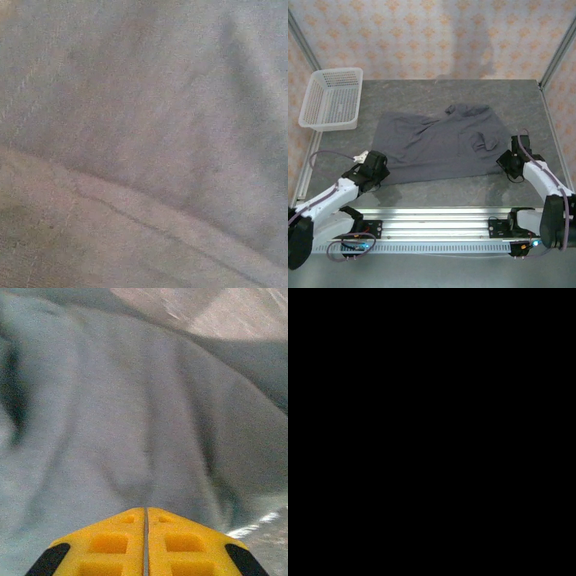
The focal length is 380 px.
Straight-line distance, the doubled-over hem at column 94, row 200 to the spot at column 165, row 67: 0.05 m.
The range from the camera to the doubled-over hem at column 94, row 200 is 0.11 m.
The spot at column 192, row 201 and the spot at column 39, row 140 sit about 0.05 m from each other.
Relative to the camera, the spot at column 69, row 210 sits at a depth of 0.11 m.
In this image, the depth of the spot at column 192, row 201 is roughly 0.13 m.
